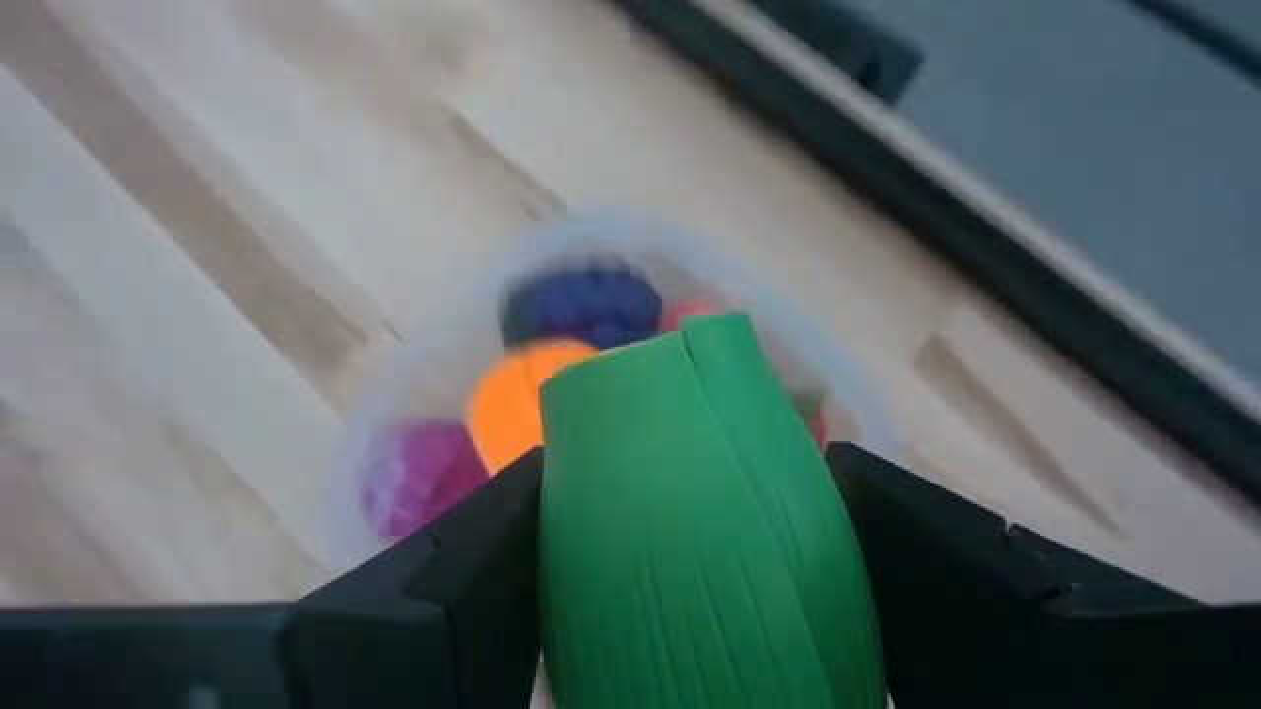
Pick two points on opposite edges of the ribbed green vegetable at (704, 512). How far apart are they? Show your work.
True span ≈ 3.8 cm
Opposite edges: (542, 512), (844, 512)
Apparent span = 844 - 542 = 302 px
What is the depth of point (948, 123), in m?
1.30
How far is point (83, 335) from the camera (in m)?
0.27
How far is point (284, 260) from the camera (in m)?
0.28
